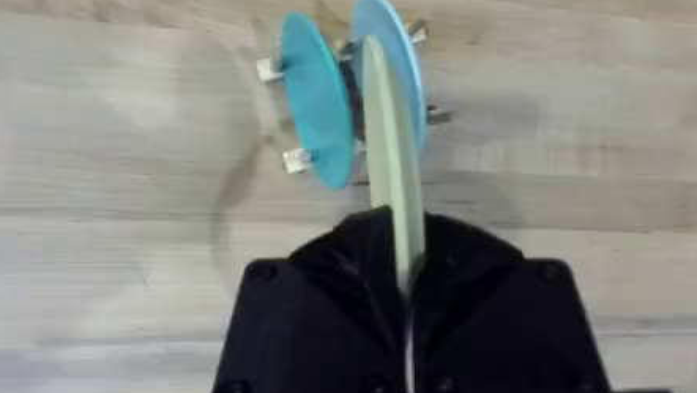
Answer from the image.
Is the teal plate @ column 314, row 98 at less than 700 mm from the camera?
yes
In three-dimensional space, how far apart are the teal plate @ column 314, row 98 and the spot at pixel column 443, row 89 (mm)? Leave out the unit.
124
distance from camera to the spot at pixel column 511, row 44 (mm)? Leave out the unit.
452
how far apart the spot at pixel column 339, row 218 and the spot at pixel column 142, row 161
In mm, please. Leave out the unit.
145
Roughly how far is the spot at pixel column 540, row 76 from the spot at pixel column 344, row 134 in the actual scene (mm)? Leave out the unit.
211
Camera distance of the spot at pixel column 339, row 218 (mm)? Leave out the unit.
442
